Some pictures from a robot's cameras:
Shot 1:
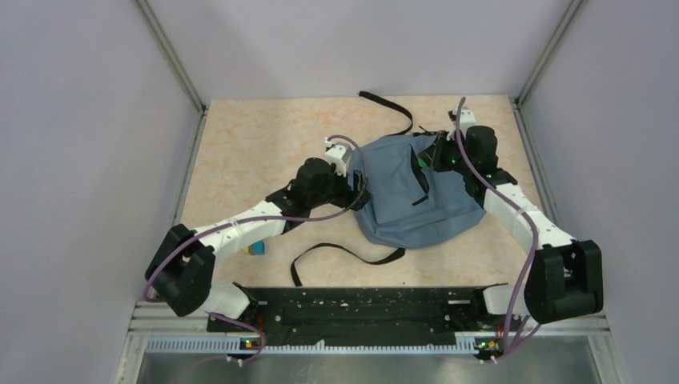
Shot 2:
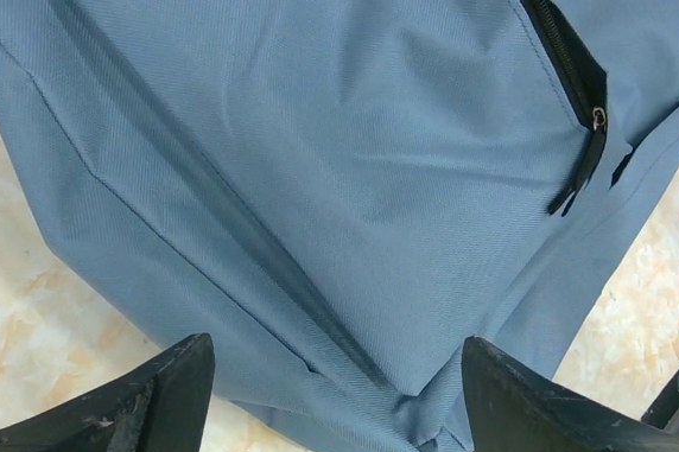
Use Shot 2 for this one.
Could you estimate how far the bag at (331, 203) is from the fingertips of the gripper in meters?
~0.075 meters

